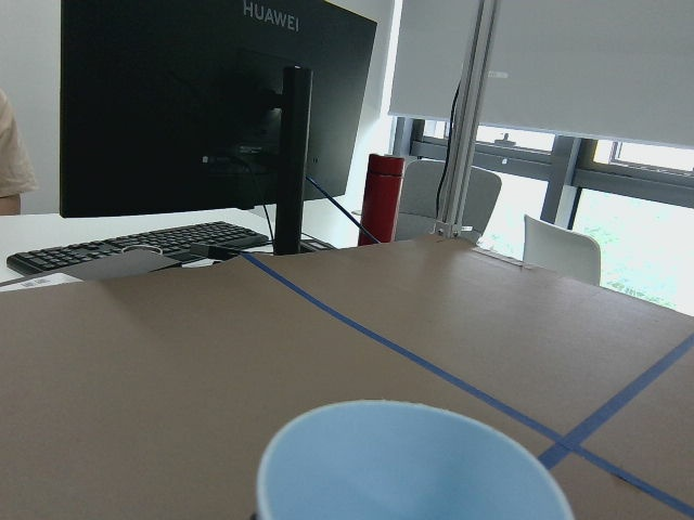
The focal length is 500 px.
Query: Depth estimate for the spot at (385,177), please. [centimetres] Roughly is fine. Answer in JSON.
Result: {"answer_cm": 83}
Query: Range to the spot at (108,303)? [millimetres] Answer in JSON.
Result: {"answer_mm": 442}
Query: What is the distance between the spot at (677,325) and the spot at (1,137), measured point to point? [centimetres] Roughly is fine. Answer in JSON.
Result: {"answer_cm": 145}
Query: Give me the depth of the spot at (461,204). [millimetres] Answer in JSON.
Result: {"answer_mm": 816}
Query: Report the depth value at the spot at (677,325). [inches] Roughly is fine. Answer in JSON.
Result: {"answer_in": 23}
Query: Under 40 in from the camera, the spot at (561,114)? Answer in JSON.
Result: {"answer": false}
